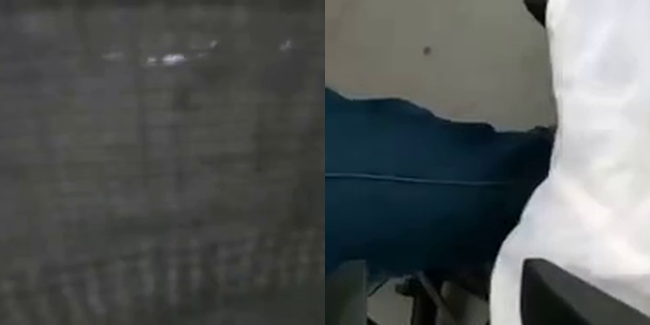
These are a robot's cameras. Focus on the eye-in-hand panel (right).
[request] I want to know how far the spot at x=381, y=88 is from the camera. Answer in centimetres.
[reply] 135.9
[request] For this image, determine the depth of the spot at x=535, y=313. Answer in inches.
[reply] 3.8
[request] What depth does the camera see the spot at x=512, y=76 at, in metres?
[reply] 1.195
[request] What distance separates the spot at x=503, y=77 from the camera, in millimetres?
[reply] 1203
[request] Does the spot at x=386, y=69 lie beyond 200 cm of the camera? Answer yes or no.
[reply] no
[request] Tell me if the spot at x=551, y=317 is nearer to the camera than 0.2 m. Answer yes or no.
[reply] yes
